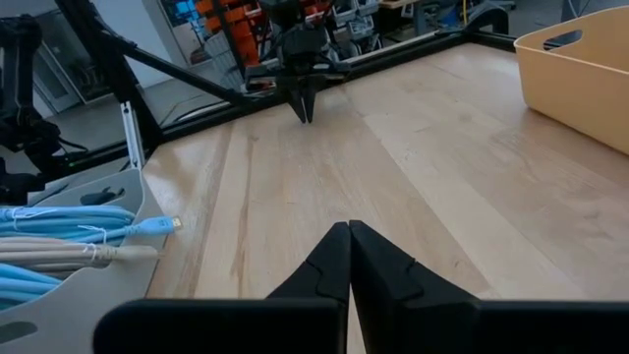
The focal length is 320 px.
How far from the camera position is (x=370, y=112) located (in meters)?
0.524

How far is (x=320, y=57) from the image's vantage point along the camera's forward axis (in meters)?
0.548

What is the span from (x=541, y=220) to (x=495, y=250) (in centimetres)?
4.9

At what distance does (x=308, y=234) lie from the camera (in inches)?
12.54

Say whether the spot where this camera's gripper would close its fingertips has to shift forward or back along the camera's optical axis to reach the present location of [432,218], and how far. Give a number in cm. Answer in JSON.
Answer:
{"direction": "forward", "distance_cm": 17.8}

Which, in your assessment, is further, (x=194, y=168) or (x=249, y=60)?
(x=249, y=60)

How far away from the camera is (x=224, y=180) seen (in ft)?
1.542

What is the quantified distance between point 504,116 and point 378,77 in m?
0.312

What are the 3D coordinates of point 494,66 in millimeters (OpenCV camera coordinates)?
(304, -192, 539)

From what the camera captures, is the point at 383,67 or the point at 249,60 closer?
the point at 383,67

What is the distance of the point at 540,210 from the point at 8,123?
2.947 feet

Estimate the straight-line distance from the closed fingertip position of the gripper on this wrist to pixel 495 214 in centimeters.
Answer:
21.6

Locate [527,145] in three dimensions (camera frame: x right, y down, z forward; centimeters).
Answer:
(22.5, -3.6, 33.8)

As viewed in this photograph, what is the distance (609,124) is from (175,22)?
5.183m

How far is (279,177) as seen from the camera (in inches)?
16.98

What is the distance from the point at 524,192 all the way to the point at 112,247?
0.361m

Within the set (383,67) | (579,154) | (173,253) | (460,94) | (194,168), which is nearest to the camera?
(579,154)

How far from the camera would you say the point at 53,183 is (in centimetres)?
70.5

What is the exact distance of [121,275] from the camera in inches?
10.79

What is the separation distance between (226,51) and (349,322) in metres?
2.747

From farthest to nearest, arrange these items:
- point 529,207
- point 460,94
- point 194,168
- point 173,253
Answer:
point 194,168 → point 460,94 → point 173,253 → point 529,207

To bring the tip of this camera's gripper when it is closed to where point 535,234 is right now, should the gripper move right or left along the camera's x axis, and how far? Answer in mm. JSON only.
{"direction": "right", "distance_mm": 158}

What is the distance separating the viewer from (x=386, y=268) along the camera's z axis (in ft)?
0.229

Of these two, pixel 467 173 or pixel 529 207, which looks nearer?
pixel 529 207

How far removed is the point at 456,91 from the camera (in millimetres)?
499

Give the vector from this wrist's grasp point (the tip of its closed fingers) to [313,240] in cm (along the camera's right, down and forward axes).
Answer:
(-1.4, 4.1, 19.9)

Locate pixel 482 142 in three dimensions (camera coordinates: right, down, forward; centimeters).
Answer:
(19.1, -4.2, 36.5)
